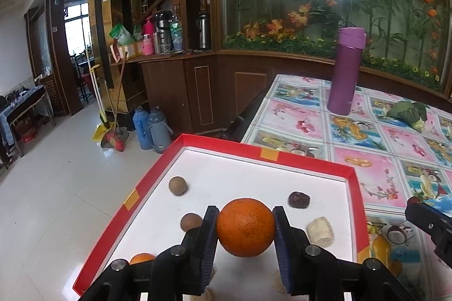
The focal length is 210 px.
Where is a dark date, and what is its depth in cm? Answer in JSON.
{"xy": [299, 199], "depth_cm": 23.3}
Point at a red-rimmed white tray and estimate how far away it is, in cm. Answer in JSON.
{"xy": [268, 154], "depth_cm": 28.8}
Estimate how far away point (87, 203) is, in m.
1.158
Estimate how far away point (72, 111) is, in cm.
243.9
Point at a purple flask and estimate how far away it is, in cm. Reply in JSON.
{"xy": [346, 70], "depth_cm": 40.3}
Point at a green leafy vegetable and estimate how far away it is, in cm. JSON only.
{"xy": [409, 112], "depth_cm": 43.2}
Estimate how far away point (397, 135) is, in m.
0.404
